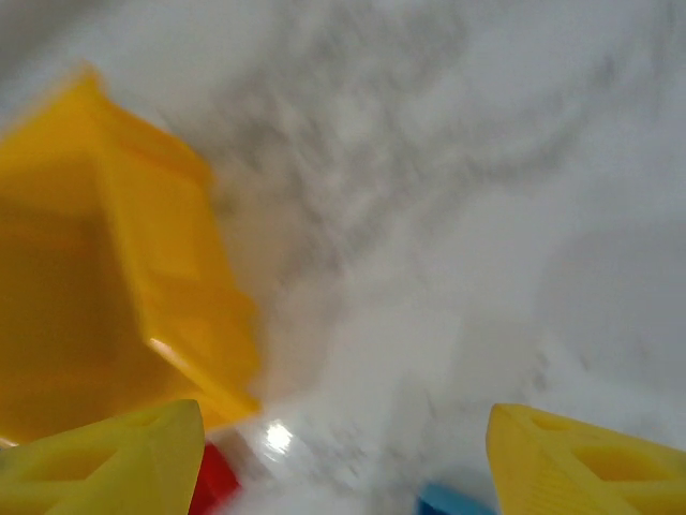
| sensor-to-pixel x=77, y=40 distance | 0.33 m. |
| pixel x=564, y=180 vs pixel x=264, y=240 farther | Pixel x=264, y=240. |
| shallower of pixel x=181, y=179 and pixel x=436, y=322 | Pixel x=436, y=322. |
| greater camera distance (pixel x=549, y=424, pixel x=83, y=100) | Pixel x=83, y=100. |
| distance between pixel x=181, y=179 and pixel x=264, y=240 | 0.06 m. |
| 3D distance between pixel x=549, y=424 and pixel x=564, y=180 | 0.14 m. |
